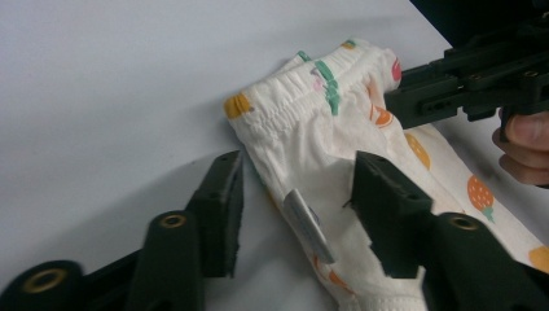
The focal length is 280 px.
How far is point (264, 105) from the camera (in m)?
0.097
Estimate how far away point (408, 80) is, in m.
0.180
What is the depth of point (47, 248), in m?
0.077
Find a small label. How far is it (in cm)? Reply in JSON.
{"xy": [304, 220], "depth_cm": 8.6}
